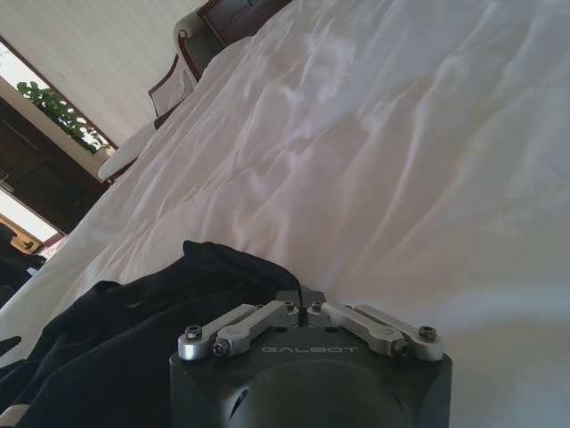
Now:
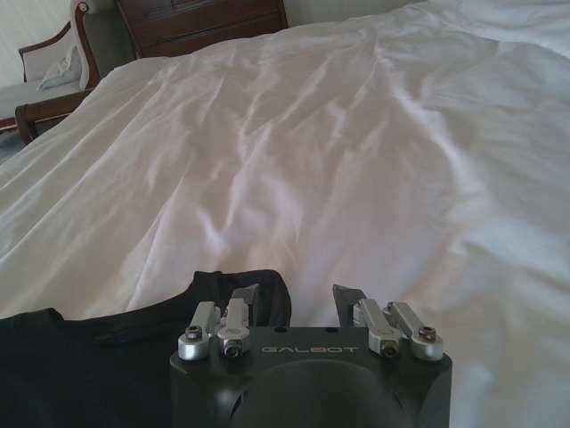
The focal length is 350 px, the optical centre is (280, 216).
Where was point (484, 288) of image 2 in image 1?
[511, 15]
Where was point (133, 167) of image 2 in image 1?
[232, 93]
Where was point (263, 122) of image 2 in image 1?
[326, 24]
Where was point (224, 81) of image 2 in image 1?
[295, 21]
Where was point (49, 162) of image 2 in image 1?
[179, 122]
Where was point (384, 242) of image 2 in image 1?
[422, 34]
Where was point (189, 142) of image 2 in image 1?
[270, 62]
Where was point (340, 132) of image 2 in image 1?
out of view
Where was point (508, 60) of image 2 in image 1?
out of view
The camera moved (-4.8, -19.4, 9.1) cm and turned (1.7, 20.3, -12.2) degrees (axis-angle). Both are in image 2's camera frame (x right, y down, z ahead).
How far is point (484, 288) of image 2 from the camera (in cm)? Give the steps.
In image 1: (511, 15)
Lens distortion: small
Corrected for the turn = (511, 15) rotated by (-1.7, -20.3, 12.2) degrees = (389, 91)
Shift in y = 91 - 288 = -197 px
Pixels from centre = 91 - 216 = -125 px
Depth = (focal length × move down - pixels from centre × move ahead) / shift = (350 × (-19.4) - (-125) × 9.1) / (-197) = (-6790 - (-1137.5)) / (-197) = -5652.5 / (-197) = 28.7 cm
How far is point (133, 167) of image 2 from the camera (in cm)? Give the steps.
In image 1: (232, 93)
Lens distortion: small
Corrected for the turn = (232, 93) rotated by (-1.7, -20.3, 12.2) degrees = (126, 70)
Shift in y = 70 - 167 = -97 px
Pixels from centre = 70 - 216 = -146 px
Depth = (focal length × move down - pixels from centre × move ahead) / shift = (350 × (-19.4) - (-146) × 9.1) / (-97) = (-6790 - (-1328.6)) / (-97) = -5461.4 / (-97) = 56.3 cm
